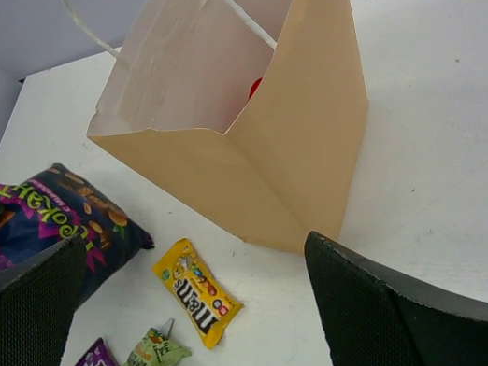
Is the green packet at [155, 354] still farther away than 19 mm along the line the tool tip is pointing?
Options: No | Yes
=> Yes
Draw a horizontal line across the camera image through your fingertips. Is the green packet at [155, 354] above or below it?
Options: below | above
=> below
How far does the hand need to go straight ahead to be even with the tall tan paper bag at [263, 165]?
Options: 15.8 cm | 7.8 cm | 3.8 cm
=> 7.8 cm
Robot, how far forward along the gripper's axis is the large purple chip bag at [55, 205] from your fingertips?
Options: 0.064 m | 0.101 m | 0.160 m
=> 0.160 m
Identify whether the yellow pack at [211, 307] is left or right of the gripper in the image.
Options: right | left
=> right
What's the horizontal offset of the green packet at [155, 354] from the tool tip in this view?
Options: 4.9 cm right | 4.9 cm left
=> 4.9 cm left
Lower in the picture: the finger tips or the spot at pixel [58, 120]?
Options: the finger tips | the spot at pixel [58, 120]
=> the finger tips
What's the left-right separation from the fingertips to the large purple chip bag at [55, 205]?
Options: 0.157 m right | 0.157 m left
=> 0.157 m left
